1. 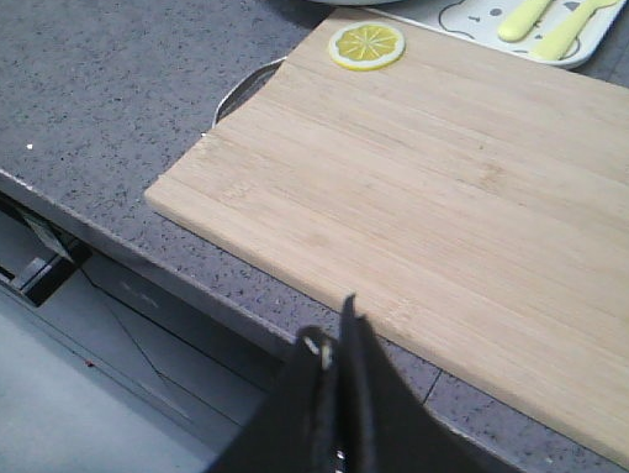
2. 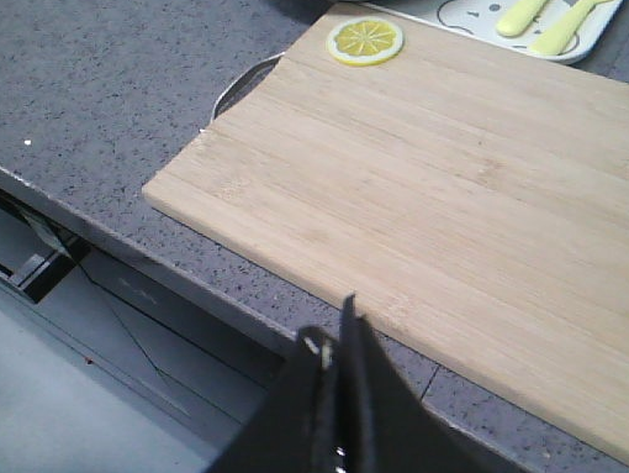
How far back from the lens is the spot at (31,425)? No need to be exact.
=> 117 cm.
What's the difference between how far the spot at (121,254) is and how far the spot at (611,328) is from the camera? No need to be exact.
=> 10 cm.
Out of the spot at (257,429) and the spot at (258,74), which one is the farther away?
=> The spot at (258,74).
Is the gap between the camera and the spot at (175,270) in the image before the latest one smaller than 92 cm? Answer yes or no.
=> Yes.
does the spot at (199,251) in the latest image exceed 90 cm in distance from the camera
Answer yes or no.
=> No.
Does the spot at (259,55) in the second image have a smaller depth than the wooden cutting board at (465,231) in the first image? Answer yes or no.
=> No.
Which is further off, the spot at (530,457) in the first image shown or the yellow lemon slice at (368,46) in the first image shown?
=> The yellow lemon slice at (368,46) in the first image shown.
